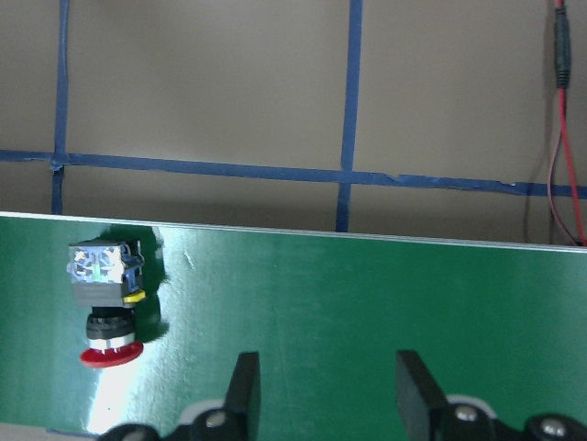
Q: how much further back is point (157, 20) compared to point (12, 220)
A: 53 millimetres.
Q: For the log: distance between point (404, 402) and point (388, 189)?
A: 219 millimetres.
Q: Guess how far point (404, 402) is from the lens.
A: 145 millimetres.
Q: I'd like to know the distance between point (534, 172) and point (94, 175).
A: 359 millimetres.
